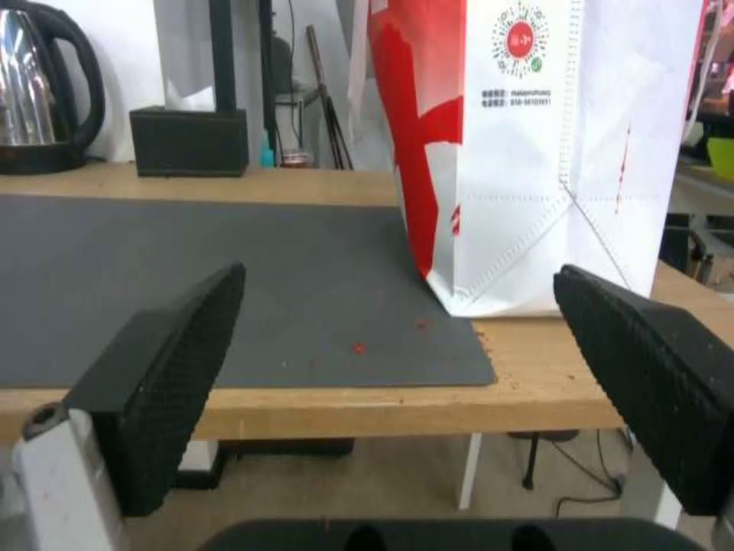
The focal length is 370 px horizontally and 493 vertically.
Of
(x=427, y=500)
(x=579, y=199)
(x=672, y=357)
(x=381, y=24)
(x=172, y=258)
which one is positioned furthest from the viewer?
(x=427, y=500)

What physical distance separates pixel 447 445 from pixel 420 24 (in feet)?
4.144

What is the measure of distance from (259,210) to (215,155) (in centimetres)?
22.7

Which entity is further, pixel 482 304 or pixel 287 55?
pixel 287 55

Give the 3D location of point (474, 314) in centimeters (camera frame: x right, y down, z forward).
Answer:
(10.0, 2.7, 35.6)

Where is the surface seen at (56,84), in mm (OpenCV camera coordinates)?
(-600, -274, 700)

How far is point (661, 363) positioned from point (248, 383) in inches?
9.73

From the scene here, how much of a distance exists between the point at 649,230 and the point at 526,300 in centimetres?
11.4

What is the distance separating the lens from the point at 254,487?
46.95 inches

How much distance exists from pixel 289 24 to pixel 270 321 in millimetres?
2463

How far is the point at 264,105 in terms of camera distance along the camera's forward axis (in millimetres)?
1324

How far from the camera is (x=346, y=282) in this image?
0.408 metres

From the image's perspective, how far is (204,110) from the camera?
77.8cm

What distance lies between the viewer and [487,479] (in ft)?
4.103

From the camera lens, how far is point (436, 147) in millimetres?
340

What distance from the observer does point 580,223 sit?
32.5 centimetres

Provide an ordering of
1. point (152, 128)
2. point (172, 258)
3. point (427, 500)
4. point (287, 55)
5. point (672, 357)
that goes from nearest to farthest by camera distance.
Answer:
point (672, 357) → point (172, 258) → point (152, 128) → point (427, 500) → point (287, 55)

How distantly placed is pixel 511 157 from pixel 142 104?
2.689 ft

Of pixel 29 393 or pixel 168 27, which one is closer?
pixel 29 393

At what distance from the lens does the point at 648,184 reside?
315mm

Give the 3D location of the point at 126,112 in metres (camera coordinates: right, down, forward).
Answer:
(-0.538, -0.271, 0.811)

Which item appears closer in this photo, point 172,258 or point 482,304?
point 482,304

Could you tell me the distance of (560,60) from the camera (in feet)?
0.965
